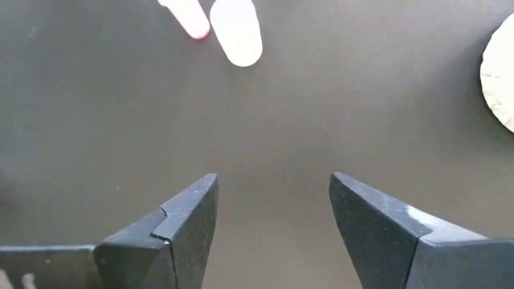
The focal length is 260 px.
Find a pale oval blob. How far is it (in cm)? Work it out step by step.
Position in the image: (234, 21)
Edge pixels: (217, 37), (259, 26)
Size in pixels = √((259 - 217)² + (37 - 26)²) = 43 px
Actual size ≈ 3.2 cm
Depth = focal length × actual size / size in pixels = 260 × 3.2 / 43 = 19.3 cm
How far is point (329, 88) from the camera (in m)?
0.229
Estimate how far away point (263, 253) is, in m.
0.223
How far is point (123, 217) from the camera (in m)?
0.238
